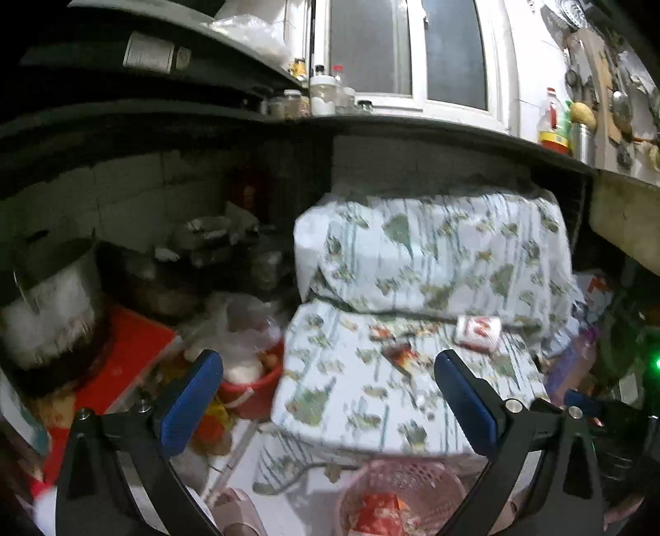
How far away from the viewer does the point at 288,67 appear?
1.860 ft

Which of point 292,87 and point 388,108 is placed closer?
point 292,87

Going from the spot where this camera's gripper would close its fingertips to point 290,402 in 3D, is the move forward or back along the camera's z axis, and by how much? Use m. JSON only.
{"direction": "forward", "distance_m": 0.250}

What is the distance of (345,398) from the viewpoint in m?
0.394

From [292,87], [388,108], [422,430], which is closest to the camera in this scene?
[422,430]

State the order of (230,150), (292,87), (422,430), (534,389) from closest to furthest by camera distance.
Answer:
(422,430)
(534,389)
(292,87)
(230,150)

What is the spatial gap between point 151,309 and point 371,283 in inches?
18.87

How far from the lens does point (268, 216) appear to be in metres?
0.712

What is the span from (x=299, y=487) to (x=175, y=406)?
642mm

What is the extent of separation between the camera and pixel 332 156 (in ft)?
2.664

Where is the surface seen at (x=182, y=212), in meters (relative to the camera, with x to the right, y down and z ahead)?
(-0.501, -0.223, 0.737)

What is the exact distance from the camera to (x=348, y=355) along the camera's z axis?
48.7 cm

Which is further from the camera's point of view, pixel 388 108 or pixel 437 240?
pixel 388 108

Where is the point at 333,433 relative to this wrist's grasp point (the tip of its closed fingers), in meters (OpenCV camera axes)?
(0.005, 0.199, 0.201)

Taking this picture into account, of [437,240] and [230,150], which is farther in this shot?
[230,150]

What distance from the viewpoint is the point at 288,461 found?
0.386 metres

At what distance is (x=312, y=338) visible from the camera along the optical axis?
528mm

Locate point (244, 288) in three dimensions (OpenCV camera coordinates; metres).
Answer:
(-0.221, 0.028, 0.630)

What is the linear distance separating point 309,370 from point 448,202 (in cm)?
48.5

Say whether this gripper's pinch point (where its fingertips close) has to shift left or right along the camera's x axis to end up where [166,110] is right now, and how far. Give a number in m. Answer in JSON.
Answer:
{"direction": "left", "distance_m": 0.187}

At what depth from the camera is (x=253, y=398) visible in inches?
20.74

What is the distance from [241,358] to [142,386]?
10.68 inches

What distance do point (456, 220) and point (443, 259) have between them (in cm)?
9.6

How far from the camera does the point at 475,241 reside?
18.44 inches

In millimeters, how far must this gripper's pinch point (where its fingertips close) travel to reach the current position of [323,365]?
356

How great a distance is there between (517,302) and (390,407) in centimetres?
39.1

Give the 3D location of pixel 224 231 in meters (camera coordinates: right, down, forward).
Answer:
(-0.282, -0.126, 0.631)
